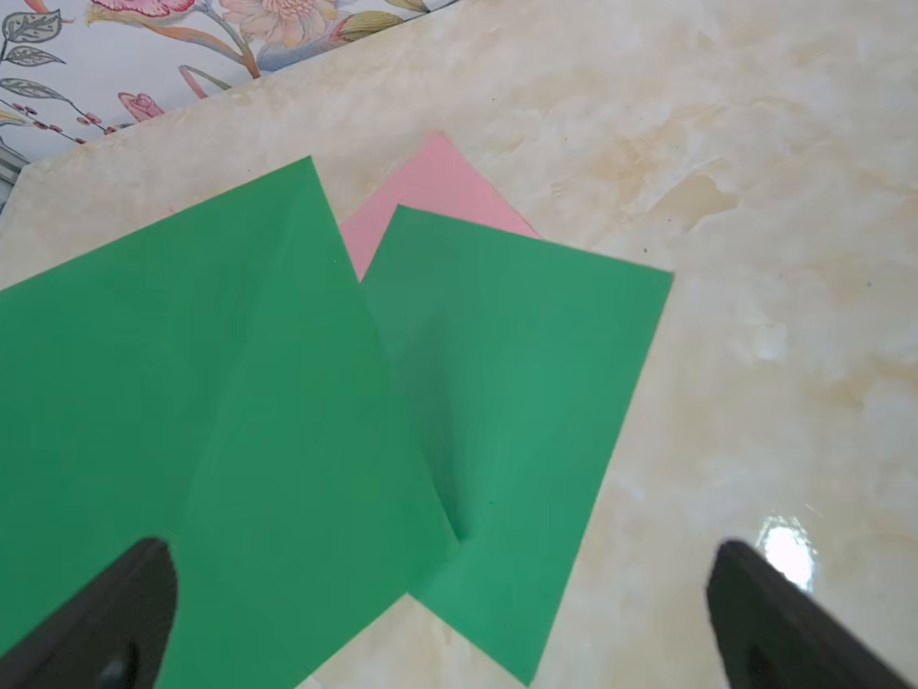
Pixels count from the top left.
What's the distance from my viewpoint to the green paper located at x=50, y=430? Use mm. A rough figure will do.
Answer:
171
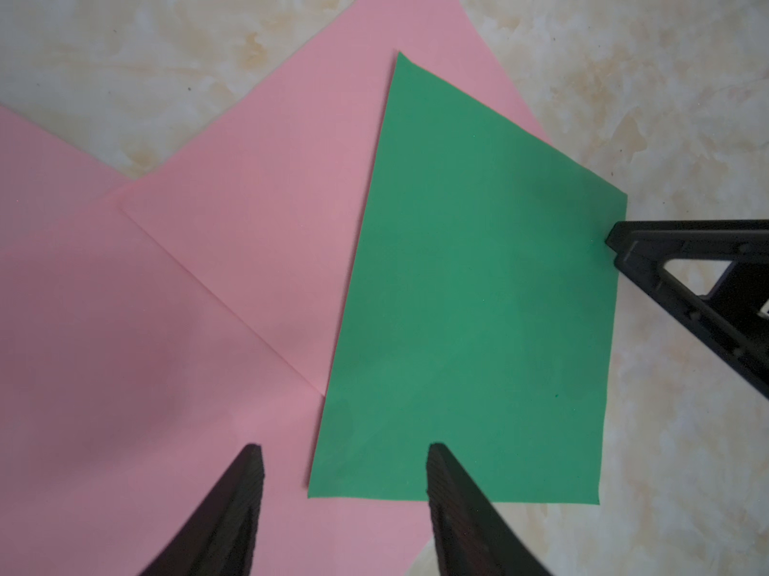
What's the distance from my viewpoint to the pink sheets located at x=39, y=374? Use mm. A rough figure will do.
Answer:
101
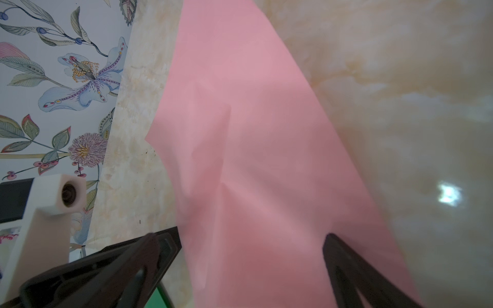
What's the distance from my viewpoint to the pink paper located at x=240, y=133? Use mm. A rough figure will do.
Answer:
133
